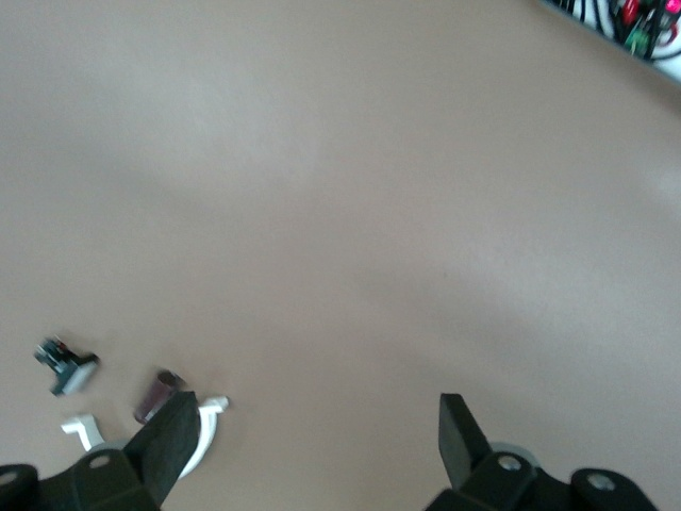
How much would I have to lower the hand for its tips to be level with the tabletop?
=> 32.3 cm
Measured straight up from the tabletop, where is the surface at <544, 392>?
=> 0.0 cm
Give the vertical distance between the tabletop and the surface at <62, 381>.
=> 2.8 cm
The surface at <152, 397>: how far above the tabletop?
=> 2.6 cm
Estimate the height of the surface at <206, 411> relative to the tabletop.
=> 2.2 cm
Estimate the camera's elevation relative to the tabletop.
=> 47.7 cm
